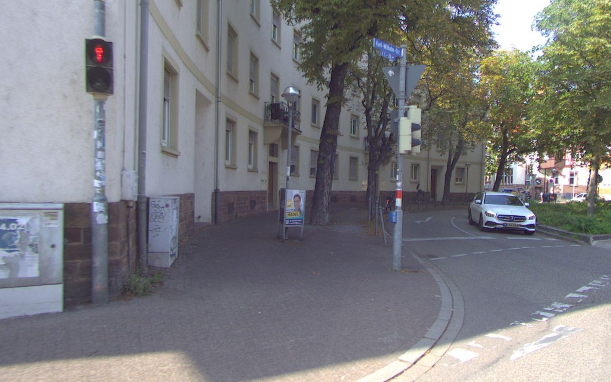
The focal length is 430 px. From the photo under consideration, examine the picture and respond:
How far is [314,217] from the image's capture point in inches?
569

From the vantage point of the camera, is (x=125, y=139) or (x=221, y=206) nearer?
(x=125, y=139)

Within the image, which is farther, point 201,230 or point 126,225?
point 201,230

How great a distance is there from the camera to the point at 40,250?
444 cm

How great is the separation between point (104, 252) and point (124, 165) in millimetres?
1130

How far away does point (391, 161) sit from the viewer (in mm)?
36335

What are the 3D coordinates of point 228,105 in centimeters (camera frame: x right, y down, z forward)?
(-262, -279, 1491)

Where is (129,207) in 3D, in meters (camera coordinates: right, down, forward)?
(-2.21, 0.20, 5.52)

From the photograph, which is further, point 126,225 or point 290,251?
point 290,251

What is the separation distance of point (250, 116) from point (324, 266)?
11074mm

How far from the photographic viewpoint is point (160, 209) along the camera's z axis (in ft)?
22.1

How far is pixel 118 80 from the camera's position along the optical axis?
16.9 ft

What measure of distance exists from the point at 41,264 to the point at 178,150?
4766mm

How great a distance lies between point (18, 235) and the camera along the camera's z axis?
434cm

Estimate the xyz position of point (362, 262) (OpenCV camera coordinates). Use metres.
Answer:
(1.13, 1.37, 8.52)

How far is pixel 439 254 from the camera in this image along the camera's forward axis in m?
10.4

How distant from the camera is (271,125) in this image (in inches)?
777

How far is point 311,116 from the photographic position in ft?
86.2

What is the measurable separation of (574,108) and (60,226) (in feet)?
75.7

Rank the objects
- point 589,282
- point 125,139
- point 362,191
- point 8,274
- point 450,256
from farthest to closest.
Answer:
point 362,191 → point 450,256 → point 589,282 → point 125,139 → point 8,274

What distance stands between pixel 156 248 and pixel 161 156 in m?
1.89

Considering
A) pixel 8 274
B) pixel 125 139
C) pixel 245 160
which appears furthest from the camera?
pixel 245 160

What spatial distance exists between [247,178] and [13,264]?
13289mm
